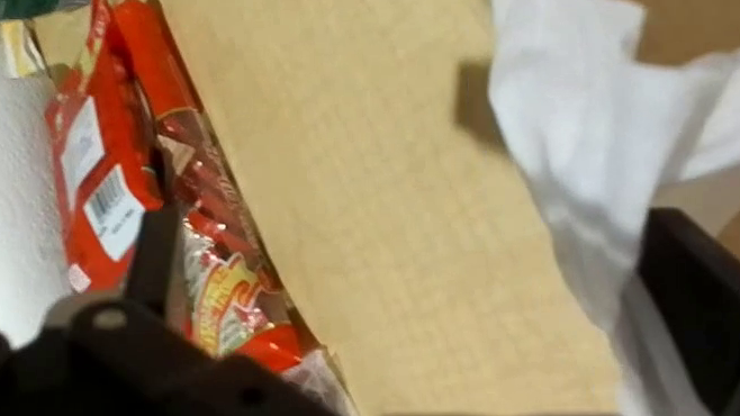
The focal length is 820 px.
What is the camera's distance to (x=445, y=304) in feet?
0.991

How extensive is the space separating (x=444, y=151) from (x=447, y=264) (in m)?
0.041

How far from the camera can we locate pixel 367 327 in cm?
33.8

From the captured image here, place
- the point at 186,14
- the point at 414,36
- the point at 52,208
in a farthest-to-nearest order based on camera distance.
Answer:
the point at 52,208 > the point at 186,14 > the point at 414,36

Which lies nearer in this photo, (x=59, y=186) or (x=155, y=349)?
(x=155, y=349)

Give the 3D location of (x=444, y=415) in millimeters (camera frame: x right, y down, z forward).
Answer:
(26, 76, 316)

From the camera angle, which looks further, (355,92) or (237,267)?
(237,267)

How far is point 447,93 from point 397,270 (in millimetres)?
74

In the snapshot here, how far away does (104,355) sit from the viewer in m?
0.105

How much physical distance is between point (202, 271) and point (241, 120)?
0.071 m

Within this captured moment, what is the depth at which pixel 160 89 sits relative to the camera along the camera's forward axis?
0.381m

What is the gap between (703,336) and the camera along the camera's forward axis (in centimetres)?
14.5

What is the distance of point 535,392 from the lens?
281mm

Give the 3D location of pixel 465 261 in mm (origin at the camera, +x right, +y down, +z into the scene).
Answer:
(31, 18, 289)

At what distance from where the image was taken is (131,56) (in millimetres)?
393

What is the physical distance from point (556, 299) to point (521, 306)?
0.014 meters

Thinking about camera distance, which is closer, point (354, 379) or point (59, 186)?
point (354, 379)

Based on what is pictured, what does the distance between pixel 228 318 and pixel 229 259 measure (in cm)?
2.7

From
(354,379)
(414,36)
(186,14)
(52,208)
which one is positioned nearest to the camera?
(414,36)

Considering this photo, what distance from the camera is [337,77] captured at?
315mm

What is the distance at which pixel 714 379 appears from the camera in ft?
0.467

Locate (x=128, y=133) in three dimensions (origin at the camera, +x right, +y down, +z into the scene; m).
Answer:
(-0.112, -0.035, 0.371)
